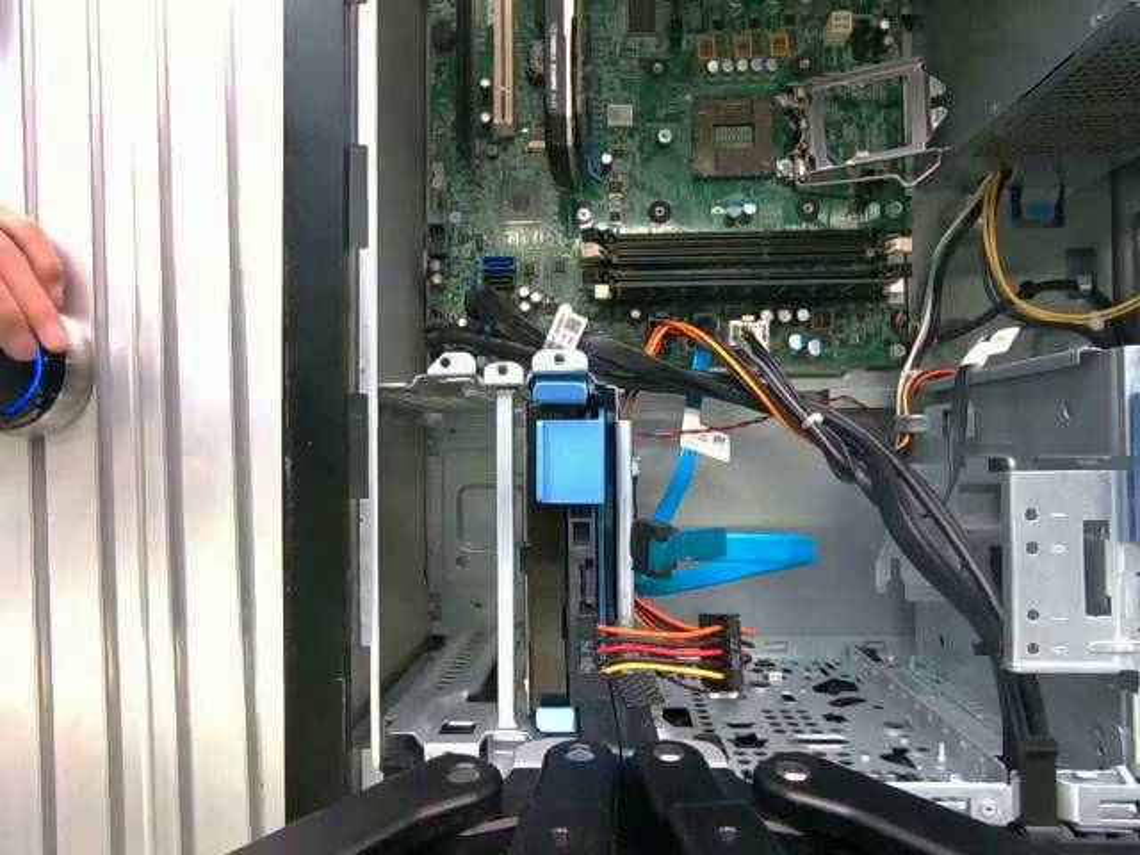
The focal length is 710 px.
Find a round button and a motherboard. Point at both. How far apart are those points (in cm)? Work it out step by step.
Round button: at (27, 383), depth ≈ 36.9 cm
Motherboard: at (715, 161), depth ≈ 36.2 cm
Offset across the image ≈ 37.8 cm
Depth offset = 36.9 - 36.2 = 0.7 cm
Straight-line distance = √(offset across the image² + depth offset²) = √(37.8² + 0.7²) = 37.8 cm
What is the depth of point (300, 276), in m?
0.210
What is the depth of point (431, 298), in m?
0.367
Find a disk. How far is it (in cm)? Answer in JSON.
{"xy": [574, 481], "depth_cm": 22.2}
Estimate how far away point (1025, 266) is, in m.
0.364
